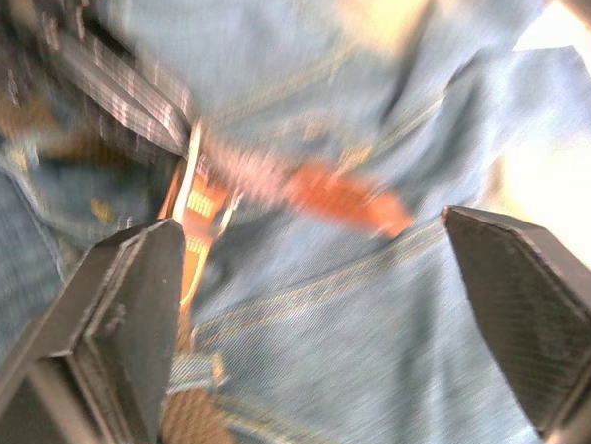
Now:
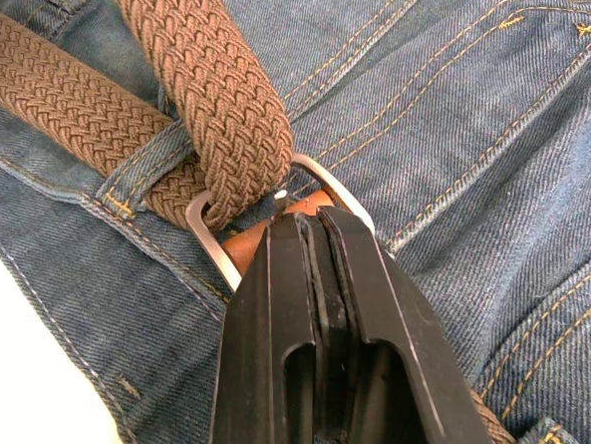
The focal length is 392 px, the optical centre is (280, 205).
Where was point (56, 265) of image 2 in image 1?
out of view
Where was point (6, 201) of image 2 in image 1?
out of view
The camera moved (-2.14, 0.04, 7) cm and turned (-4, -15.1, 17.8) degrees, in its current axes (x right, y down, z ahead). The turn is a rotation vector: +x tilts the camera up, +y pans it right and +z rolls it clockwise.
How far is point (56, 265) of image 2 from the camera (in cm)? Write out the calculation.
In image 1: out of view, so can't triangulate
Depth by eye ≈ 11.5 cm
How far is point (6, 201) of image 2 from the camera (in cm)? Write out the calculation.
In image 1: out of view, so can't triangulate
Depth by eye ≈ 12.7 cm
